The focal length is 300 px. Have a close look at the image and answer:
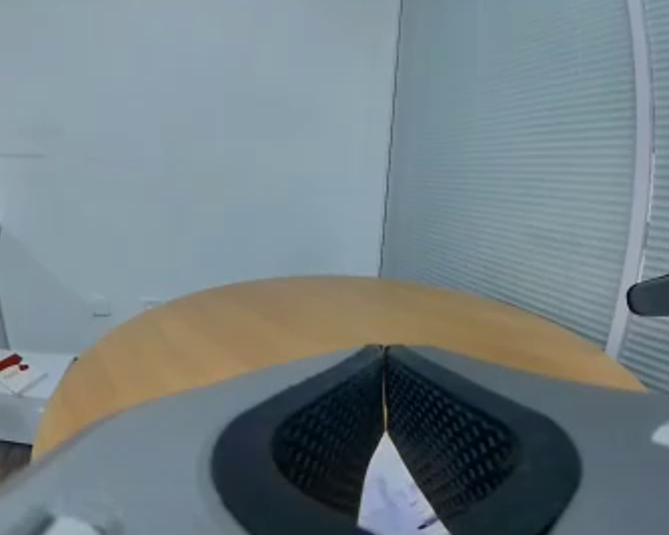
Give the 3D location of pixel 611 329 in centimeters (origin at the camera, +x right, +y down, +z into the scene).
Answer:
(64.2, 18.3, 55.0)

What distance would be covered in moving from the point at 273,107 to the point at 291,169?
0.34 meters

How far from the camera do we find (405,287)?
94.9cm

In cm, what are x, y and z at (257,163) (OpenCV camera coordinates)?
(-40.7, -52.1, 148.7)

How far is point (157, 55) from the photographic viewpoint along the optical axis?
1.16 metres

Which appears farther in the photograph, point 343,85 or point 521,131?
point 343,85

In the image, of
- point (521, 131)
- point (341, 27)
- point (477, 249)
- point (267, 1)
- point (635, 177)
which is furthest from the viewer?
point (341, 27)

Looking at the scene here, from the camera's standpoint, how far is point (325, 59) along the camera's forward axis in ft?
4.73

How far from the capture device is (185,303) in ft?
2.40

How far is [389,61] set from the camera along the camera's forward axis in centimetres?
131.5

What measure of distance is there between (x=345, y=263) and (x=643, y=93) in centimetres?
159.9

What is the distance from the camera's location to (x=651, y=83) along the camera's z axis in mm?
367

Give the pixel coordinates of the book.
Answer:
(405, 533)

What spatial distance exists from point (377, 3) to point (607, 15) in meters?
1.47

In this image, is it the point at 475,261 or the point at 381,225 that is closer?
the point at 475,261

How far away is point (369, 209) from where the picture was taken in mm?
1561

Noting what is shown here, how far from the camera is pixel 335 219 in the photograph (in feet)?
5.65

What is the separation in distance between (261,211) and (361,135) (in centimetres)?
71.1
